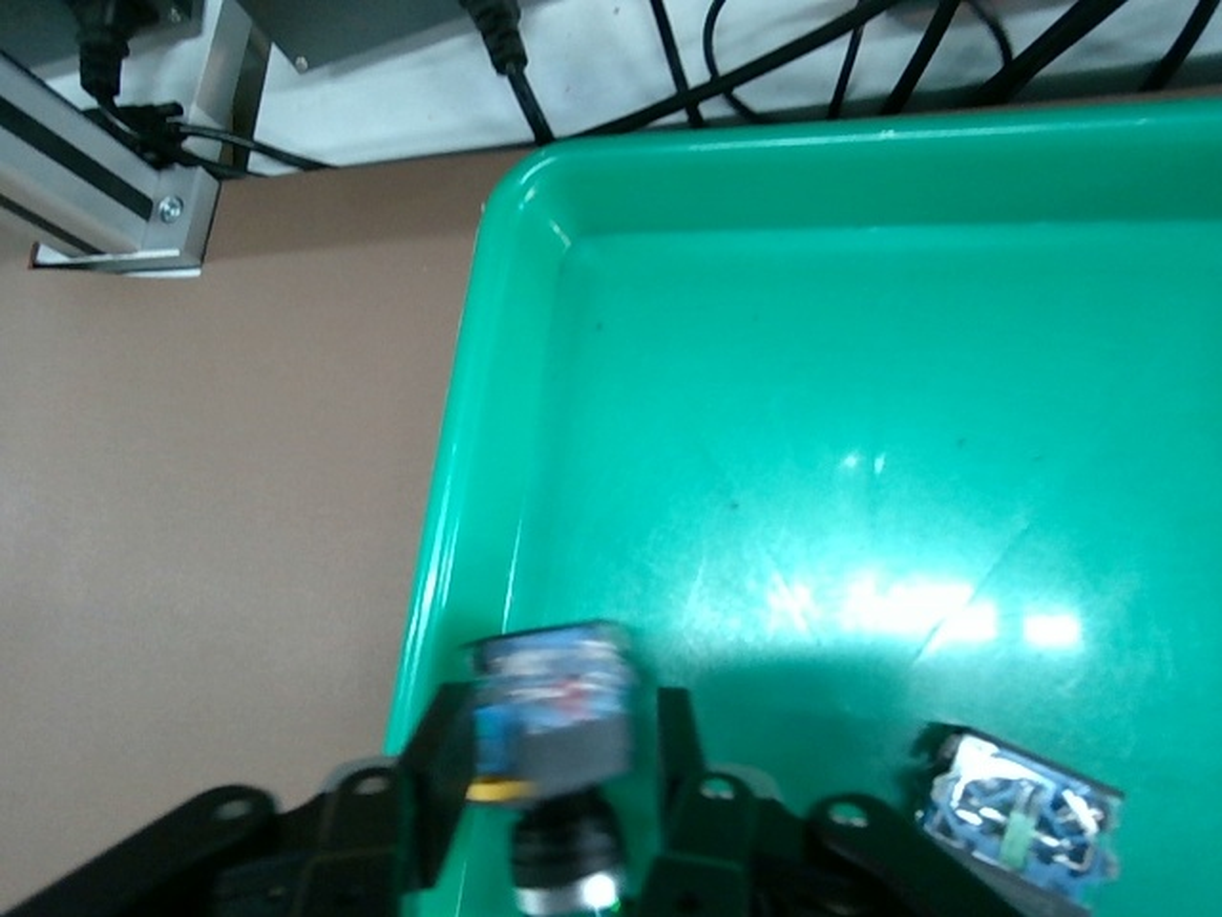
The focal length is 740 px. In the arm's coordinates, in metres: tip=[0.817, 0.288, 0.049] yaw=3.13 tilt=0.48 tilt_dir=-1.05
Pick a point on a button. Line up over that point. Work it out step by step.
Button: pixel (556, 713)
Going straight down, the gripper lands at: (583, 727)
Offset right in the image: about -0.006 m
Offset up in the image: about 0.003 m
Image right, in the arm's axes = (cos(yaw), sin(yaw)) = (cos(3.13), sin(3.13)) = (-1.000, 0.012)
Image up, in the arm's axes = (-sin(yaw), cos(yaw)) = (-0.012, -1.000)
Move = offset right * image right + offset up * image up = -0.006 * (-1.000, 0.012) + 0.003 * (-0.012, -1.000) = (0.006, -0.003) m
New position = tip + move = (0.817, 0.288) + (0.006, -0.003) = (0.823, 0.285) m
Distance to move = sqrt(0.006^2 + (-0.003)^2) = 0.007 m
Lined up before the move (within 0.02 m)? 0.007 < 0.02, so yes
